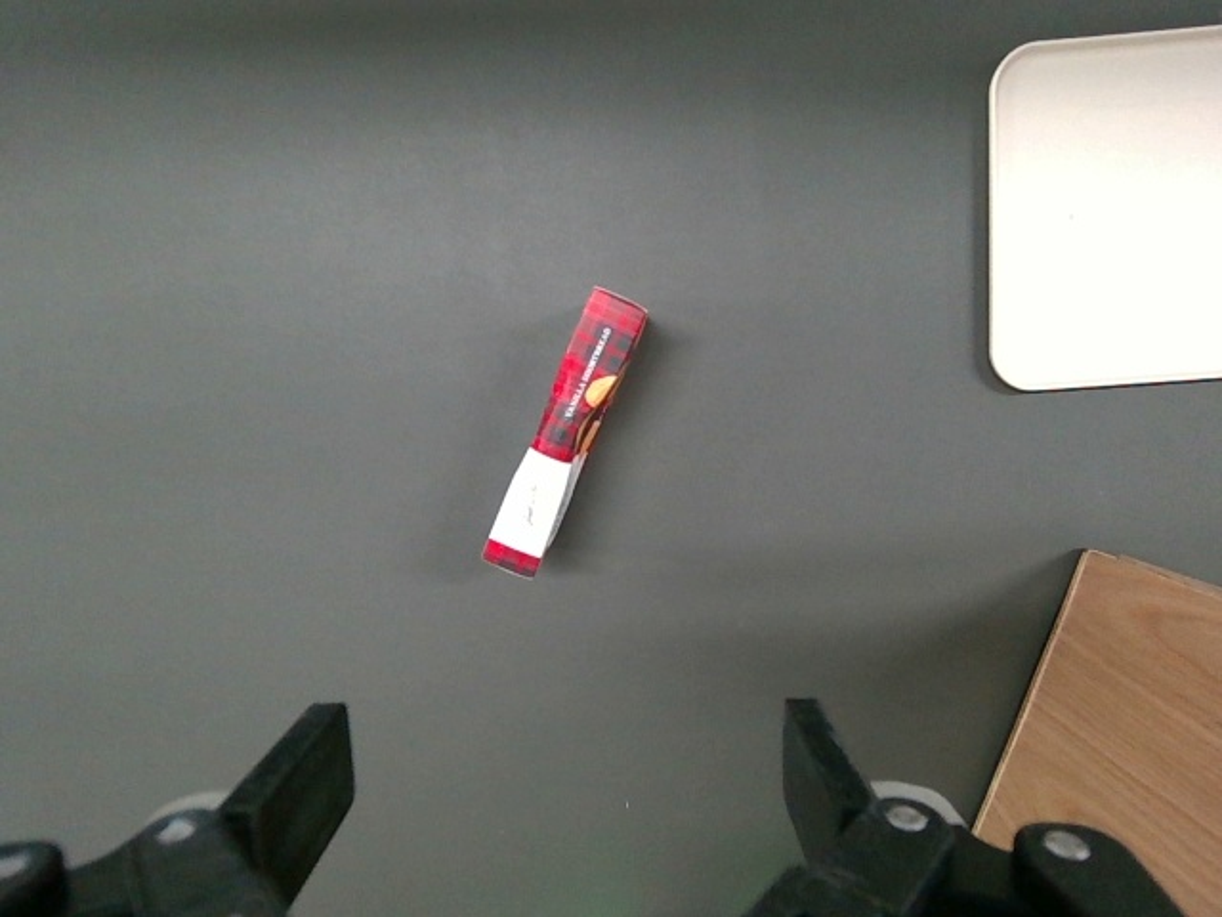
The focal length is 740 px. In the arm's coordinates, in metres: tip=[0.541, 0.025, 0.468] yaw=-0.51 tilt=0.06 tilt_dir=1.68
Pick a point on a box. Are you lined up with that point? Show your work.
Box: at (568, 428)
Going straight down, the gripper lands at: (617, 465)
Offset right in the image ≈ -0.032 m
Offset up in the image ≈ 0.037 m
Image right, in the arm's axes = (cos(yaw), sin(yaw)) = (cos(-0.51), sin(-0.51)) = (0.873, -0.488)
Image up, in the arm's axes = (-sin(yaw), cos(yaw)) = (0.488, 0.873)
Move = offset right × image right + offset up × image up = -0.032 × (0.873, -0.488) + 0.037 × (0.488, 0.873) = (-0.010, 0.048) m
Goal = tip + move = (0.541, 0.025) + (-0.010, 0.048) = (0.531, 0.073) m
Distance to move = √((-0.010)² + 0.048²) = 0.049 m
Lined up (within 0.02 m)? 0.049 ≥ 0.02, so no
